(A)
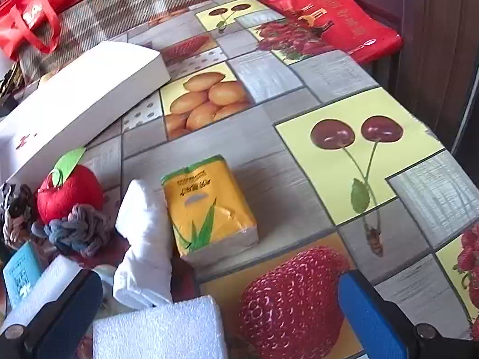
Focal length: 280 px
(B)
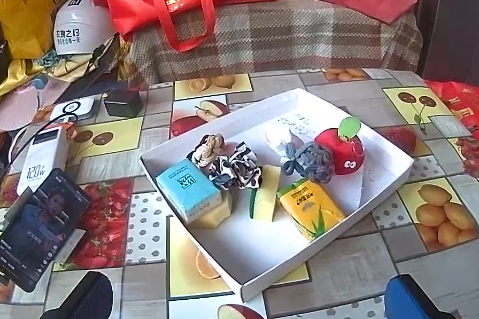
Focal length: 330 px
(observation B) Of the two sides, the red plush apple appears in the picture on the right.
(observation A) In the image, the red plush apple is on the left.
